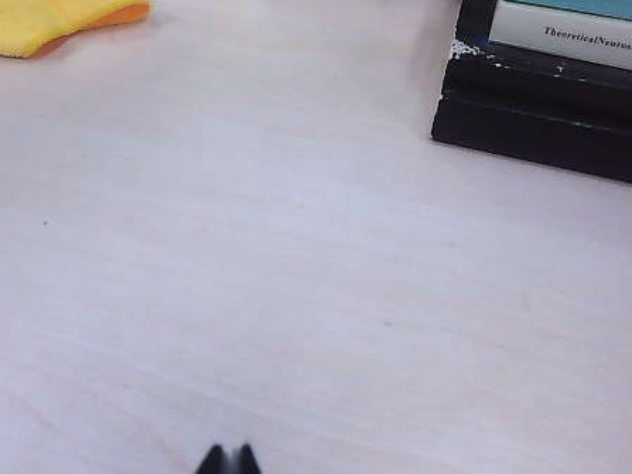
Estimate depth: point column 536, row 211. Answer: About 0.329 meters.
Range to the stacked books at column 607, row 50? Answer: About 0.344 meters.
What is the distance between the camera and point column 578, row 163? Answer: About 0.356 meters.
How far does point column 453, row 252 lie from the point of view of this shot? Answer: About 0.301 meters.
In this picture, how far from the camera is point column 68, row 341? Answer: About 0.243 meters.
